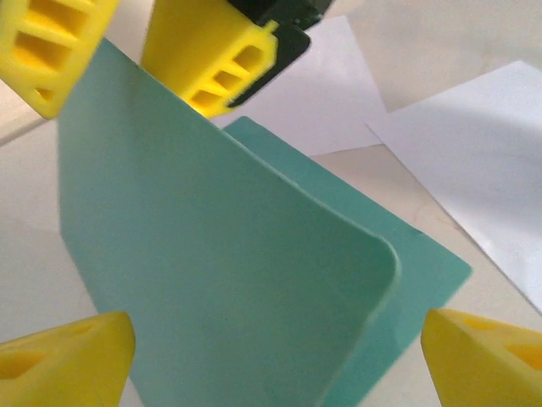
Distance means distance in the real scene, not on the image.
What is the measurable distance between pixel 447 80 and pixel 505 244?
224mm

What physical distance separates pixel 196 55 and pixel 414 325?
23.5 cm

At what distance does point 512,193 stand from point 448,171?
0.056 meters

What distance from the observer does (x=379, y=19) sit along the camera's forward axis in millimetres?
514

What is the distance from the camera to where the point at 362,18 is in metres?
0.525

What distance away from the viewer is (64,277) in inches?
12.94

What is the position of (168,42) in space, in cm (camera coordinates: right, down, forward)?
(-3.6, -5.6, 11.6)

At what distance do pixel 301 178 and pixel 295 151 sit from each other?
0.042 meters

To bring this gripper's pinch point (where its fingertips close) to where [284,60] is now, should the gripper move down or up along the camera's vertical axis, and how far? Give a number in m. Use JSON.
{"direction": "up", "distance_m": 0.085}

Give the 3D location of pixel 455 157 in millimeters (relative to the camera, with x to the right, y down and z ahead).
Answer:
(184, -46, 331)

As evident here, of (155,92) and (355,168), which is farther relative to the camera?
(355,168)

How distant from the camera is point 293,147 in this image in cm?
37.9

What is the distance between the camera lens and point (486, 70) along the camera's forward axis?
398 mm

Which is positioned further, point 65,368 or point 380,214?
point 380,214

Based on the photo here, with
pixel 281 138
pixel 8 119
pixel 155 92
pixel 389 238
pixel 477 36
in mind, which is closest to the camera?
pixel 155 92

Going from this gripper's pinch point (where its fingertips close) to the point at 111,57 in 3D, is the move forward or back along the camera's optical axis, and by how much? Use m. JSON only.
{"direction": "forward", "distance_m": 0.048}

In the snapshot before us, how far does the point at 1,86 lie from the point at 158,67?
1.693ft

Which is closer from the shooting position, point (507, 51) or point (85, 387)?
point (85, 387)

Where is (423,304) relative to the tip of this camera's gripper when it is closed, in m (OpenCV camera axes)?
(0.115, 0.043, 0.159)

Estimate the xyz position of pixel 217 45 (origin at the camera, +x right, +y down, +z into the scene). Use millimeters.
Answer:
(-17, -49, 103)

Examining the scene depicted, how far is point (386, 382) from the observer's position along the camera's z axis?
0.228m

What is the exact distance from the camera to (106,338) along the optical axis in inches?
3.17

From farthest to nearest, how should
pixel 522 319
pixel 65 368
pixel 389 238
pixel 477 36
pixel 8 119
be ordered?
1. pixel 8 119
2. pixel 477 36
3. pixel 389 238
4. pixel 522 319
5. pixel 65 368

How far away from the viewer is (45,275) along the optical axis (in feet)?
1.096

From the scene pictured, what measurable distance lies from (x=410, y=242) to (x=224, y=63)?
23.7cm

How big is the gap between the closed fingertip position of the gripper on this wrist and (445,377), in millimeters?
44

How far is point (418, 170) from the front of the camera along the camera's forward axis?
1.079 feet
